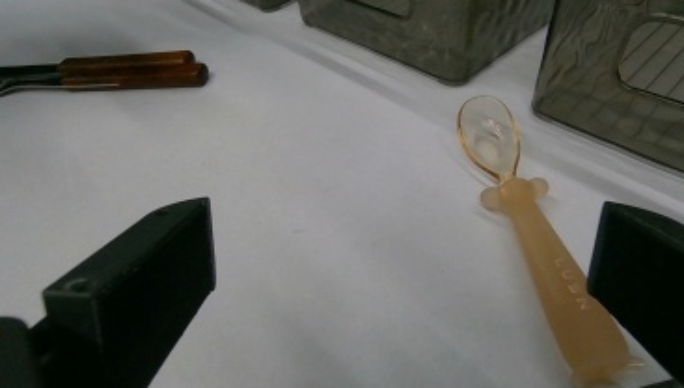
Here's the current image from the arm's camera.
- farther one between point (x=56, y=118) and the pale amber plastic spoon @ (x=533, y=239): Point (x=56, y=118).
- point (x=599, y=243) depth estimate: 3.4 inches.
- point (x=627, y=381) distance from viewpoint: 4.6 inches.
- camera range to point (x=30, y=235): 7.5 inches.
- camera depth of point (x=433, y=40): 8.6 inches.
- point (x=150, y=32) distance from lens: 13.0 inches.
